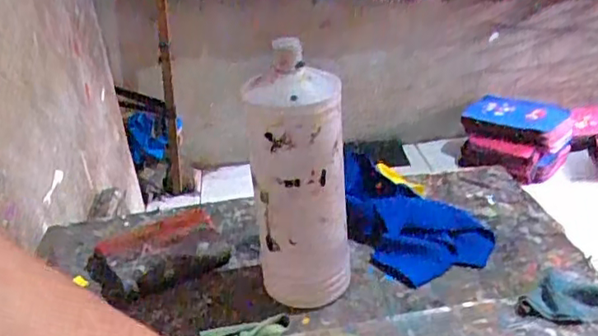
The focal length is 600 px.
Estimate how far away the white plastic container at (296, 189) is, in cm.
51.9
